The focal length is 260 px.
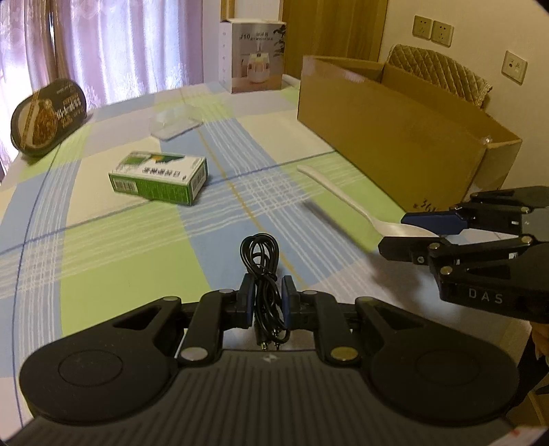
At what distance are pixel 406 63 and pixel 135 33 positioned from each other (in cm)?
130.6

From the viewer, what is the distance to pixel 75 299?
176mm

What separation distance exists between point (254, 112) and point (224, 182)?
0.237 metres

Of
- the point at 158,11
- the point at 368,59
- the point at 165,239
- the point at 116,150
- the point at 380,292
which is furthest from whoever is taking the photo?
the point at 158,11

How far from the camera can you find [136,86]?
1.168 metres

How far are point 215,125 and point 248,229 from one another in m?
0.255

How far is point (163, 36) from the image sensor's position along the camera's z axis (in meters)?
1.039

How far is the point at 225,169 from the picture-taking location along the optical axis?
329 millimetres

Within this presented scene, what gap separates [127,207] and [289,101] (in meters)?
0.423

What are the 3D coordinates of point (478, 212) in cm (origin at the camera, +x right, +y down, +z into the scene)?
(15.5, -0.4, 14.3)

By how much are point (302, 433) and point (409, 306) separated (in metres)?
0.204

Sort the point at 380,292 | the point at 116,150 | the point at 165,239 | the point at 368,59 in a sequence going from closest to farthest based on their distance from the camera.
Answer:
the point at 380,292, the point at 165,239, the point at 116,150, the point at 368,59

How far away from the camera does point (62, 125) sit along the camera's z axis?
37.5 cm

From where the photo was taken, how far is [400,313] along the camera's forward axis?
8.0cm

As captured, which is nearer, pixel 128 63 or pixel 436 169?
pixel 436 169

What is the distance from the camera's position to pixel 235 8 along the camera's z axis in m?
0.759

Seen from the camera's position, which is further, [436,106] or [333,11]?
[333,11]

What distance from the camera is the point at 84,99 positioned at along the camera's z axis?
16.68 inches

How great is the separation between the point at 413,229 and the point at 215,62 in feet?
4.181

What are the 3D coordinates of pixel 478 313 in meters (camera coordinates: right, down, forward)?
(0.217, 0.098, 0.186)

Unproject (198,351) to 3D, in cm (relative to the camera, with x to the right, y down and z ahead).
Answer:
(-1.9, 3.5, 5.9)

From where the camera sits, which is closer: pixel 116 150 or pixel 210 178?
pixel 210 178

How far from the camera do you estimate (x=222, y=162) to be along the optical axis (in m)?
0.343
